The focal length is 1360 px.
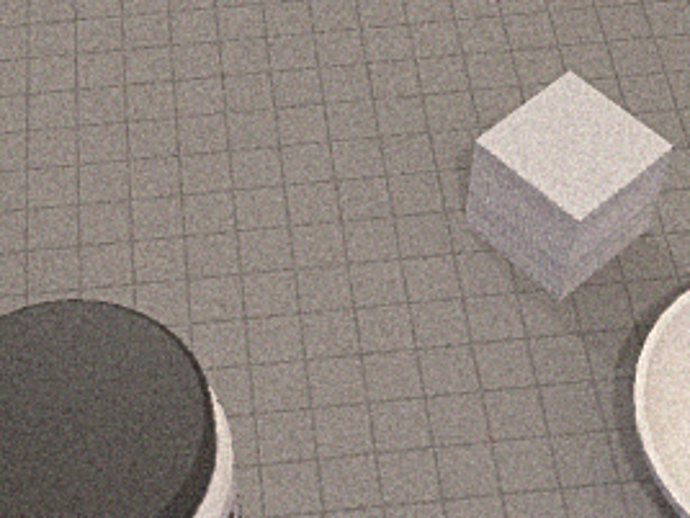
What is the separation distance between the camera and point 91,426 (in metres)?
0.299

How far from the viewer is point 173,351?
311 mm

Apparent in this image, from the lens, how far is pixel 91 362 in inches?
12.16

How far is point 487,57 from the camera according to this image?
0.561 meters

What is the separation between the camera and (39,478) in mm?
292

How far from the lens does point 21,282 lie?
49.5cm

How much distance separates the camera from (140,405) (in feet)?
0.992
